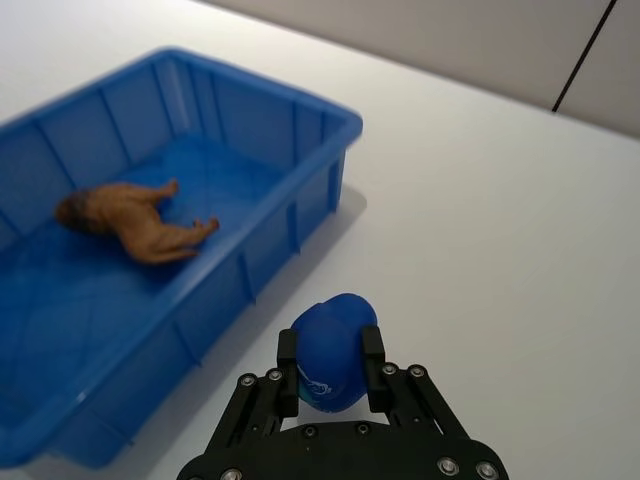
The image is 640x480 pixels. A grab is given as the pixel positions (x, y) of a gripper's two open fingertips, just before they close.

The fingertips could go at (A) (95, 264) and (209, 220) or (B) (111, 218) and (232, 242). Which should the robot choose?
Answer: A

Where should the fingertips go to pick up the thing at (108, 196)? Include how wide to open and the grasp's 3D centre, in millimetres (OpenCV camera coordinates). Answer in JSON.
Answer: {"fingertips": [[121, 275], [189, 224]], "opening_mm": 54, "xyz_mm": [-104, 5, 255]}

